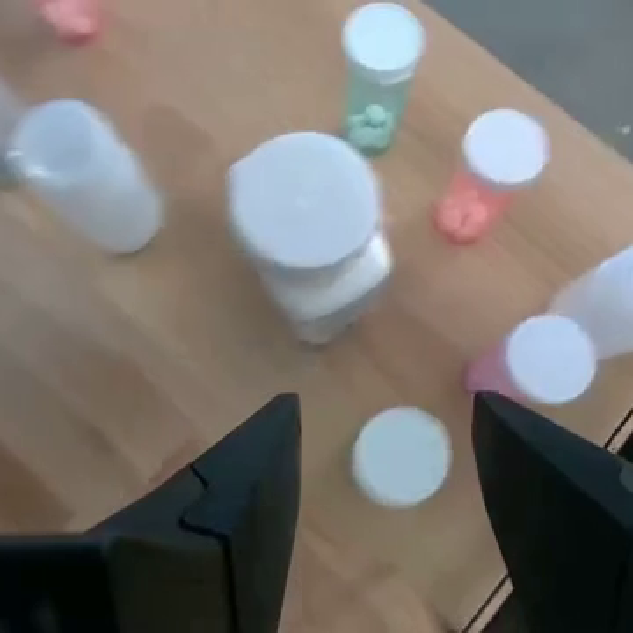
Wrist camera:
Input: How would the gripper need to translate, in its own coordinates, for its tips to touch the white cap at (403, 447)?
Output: 0.6cm right / 3.4cm down / 4.0cm forward
